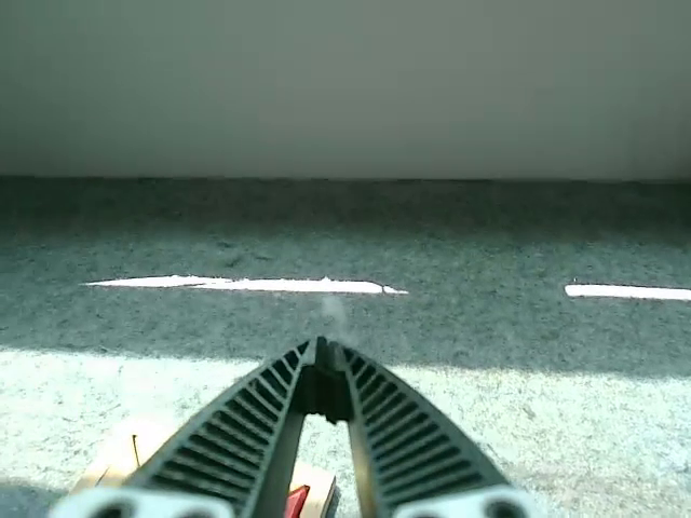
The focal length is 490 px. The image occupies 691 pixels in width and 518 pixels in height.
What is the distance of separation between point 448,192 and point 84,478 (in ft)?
1.162

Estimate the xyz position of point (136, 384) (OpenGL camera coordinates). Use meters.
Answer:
(-0.133, -0.075, -0.294)

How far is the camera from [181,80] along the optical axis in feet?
1.452

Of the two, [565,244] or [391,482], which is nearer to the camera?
[391,482]

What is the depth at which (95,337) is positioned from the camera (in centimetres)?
32.7

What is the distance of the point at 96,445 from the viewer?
0.263 meters

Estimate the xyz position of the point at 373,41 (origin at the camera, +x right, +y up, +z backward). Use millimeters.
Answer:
(12, 181, -407)

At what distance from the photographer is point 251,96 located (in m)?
0.446

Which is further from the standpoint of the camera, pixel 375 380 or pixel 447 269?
pixel 447 269

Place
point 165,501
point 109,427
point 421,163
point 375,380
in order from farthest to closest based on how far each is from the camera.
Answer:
point 421,163 > point 109,427 > point 375,380 > point 165,501

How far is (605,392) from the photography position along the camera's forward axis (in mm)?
278

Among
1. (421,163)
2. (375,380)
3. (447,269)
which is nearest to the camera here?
(375,380)

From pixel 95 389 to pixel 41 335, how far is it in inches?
2.85

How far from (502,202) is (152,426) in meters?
0.331

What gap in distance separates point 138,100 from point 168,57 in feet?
0.184

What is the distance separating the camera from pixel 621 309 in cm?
33.0

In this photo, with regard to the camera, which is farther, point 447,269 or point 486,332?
point 447,269

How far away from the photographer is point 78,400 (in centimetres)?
28.6

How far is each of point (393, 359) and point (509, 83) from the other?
26.5cm

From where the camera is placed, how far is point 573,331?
31.5 cm

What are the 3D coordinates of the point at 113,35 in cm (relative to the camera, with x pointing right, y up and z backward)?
(-21.1, 19.4, -42.2)

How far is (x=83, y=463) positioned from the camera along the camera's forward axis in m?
0.255
